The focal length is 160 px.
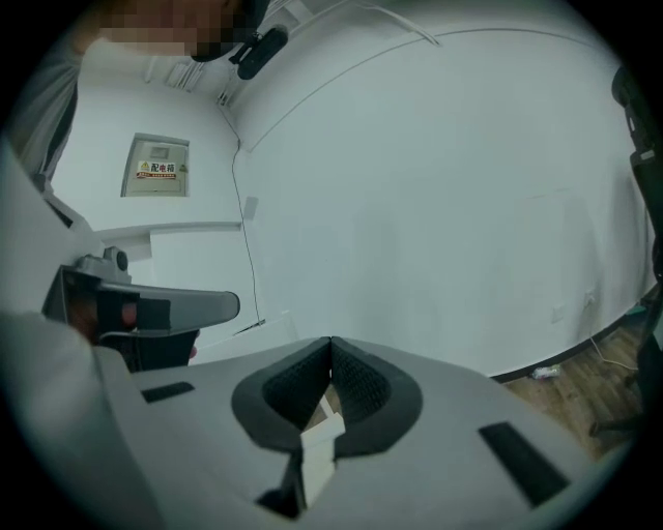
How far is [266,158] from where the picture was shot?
0.999 metres

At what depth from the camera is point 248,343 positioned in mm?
371

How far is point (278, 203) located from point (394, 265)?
838 mm

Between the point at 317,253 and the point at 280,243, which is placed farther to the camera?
the point at 280,243

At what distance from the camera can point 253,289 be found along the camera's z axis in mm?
1084

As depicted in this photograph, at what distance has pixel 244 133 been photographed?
1.065m

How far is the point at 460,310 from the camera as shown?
1.905 ft

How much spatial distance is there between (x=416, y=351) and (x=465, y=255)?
0.537 meters

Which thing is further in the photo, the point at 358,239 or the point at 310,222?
the point at 310,222

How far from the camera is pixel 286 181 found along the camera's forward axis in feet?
3.082

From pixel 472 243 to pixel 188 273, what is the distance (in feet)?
4.802

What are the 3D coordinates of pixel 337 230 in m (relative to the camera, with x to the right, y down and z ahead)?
(0.028, -0.183, 0.823)

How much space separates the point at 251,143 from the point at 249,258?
3.239 ft

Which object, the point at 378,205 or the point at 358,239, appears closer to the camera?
the point at 378,205

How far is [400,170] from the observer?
616 millimetres

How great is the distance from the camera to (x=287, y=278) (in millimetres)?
1070

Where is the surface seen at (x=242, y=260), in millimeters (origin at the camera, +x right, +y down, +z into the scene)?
(-657, -31, 1068)
